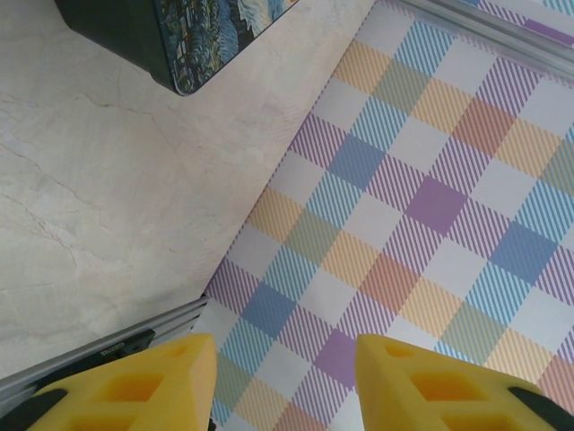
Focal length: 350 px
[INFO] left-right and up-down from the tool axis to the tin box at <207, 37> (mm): 35 to the left, then 76 up
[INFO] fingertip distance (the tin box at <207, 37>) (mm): 144
